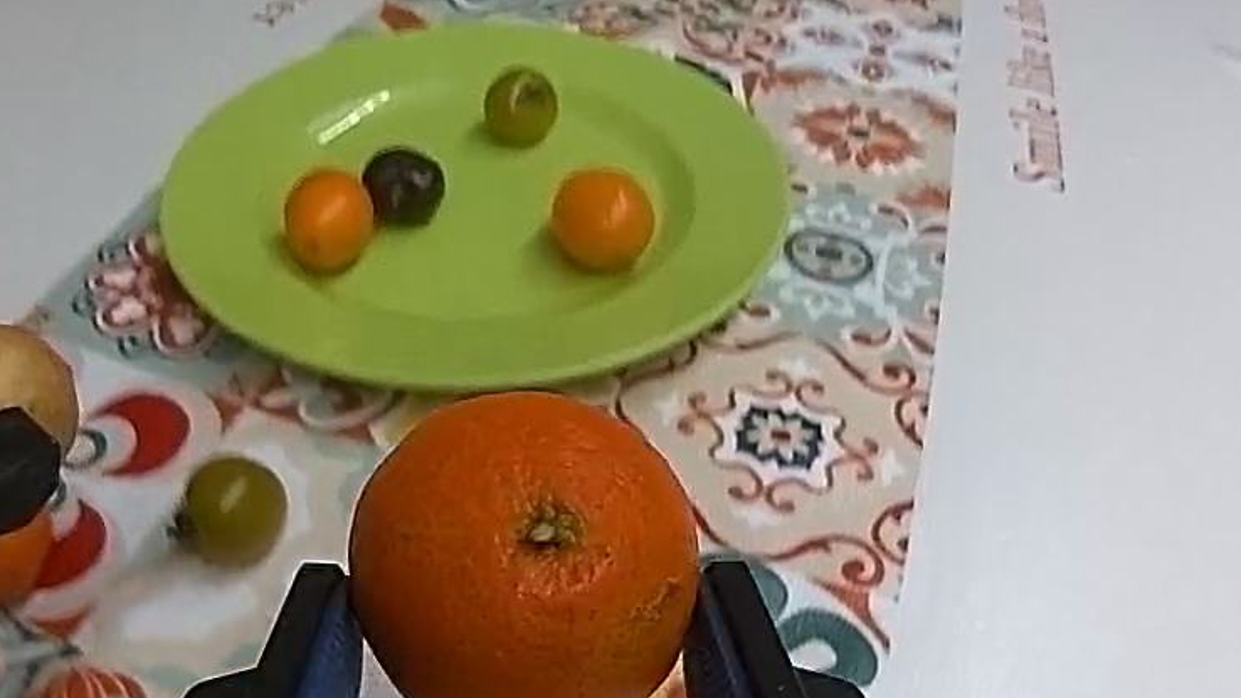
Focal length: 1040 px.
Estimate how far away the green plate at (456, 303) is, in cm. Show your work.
Actual span ≈ 21.4 cm
Edge pixels: (162, 230), (788, 183)
Span in pixels = sqrt((788 - 162)^2 + (230 - 183)^2) = 628 px
Distance from the camera = focal length * actual span / span in pixels = 1040 * 21.4 / 628 = 35.4 cm
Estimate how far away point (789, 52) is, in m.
0.47
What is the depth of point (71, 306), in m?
0.33
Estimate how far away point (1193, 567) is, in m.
0.25
